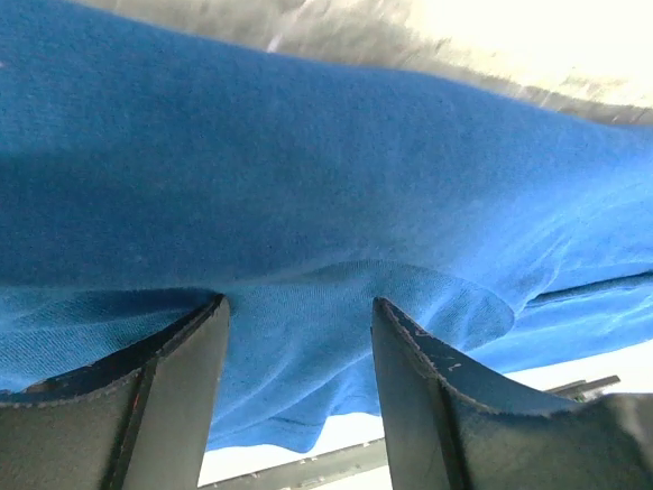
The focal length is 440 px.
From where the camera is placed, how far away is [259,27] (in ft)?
0.28

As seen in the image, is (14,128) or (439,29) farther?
(439,29)

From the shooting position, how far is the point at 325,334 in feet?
0.53

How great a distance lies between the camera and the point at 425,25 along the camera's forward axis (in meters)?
0.10

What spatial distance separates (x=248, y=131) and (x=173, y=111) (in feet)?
0.05

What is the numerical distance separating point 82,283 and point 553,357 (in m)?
0.31

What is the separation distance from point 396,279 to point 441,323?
0.161 feet

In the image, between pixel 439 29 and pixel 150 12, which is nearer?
pixel 150 12

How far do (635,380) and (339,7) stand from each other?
77.4cm

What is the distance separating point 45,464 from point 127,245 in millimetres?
46

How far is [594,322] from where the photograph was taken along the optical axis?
27.4 cm

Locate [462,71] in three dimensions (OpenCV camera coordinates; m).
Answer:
(0.034, -0.043, 0.110)

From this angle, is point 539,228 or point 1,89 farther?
point 539,228

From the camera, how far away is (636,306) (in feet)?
0.91

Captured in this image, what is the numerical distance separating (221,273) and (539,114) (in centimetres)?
9.4

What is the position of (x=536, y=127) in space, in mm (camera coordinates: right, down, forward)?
(57, -32, 119)

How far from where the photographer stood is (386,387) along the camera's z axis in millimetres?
119

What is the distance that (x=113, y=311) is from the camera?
114 mm

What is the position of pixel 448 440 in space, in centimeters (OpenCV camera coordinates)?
(1.8, 2.9, 6.4)

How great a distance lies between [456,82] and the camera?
0.11 meters

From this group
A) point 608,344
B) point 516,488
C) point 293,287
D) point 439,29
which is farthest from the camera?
point 608,344

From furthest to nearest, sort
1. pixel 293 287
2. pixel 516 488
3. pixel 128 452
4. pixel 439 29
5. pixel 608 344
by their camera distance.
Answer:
pixel 608 344 → pixel 293 287 → pixel 439 29 → pixel 128 452 → pixel 516 488

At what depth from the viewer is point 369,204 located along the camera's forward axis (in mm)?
107
